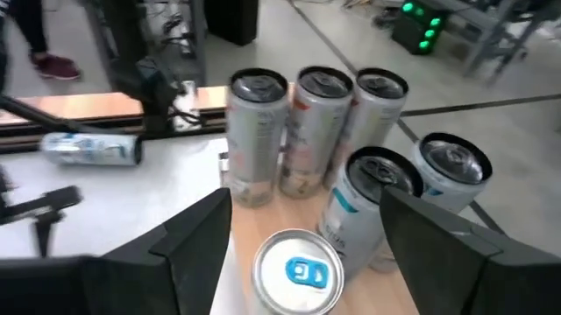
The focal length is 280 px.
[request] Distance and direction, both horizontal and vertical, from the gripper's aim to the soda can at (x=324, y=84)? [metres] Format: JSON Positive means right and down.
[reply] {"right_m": 0.033, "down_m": -0.025}
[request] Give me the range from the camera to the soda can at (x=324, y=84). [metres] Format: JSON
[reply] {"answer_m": 0.269}
